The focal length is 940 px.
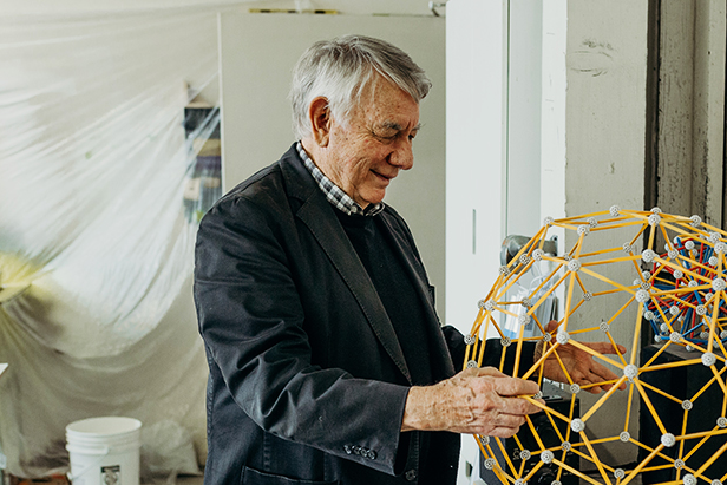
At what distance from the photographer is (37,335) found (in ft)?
14.7

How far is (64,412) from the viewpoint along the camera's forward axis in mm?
4499

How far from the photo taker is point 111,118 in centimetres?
456

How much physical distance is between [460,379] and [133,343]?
11.4 feet

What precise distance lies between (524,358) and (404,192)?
2.57 m

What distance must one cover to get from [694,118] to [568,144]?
388 millimetres

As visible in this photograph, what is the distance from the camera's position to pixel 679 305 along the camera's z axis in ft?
6.49

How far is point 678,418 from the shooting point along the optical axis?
1.84 meters

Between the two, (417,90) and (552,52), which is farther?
(552,52)

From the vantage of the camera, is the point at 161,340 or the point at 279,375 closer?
the point at 279,375

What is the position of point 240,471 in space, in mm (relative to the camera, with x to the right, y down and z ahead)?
(-207, 385, 1576)

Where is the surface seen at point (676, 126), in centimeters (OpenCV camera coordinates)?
(77, -28, 231)

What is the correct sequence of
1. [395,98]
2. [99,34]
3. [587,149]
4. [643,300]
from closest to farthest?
[643,300]
[395,98]
[587,149]
[99,34]

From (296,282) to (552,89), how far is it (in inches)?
37.3

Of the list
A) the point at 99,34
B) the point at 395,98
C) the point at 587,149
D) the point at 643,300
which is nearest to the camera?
the point at 643,300

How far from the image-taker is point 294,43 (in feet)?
13.9

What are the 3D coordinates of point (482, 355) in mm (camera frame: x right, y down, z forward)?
(214, 205, 1691)

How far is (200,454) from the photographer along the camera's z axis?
4679 mm

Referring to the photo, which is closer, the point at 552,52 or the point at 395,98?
the point at 395,98

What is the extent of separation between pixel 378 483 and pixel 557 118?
40.2 inches

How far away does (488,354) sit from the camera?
5.92 ft

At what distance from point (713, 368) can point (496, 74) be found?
132cm

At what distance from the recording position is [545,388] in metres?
2.04
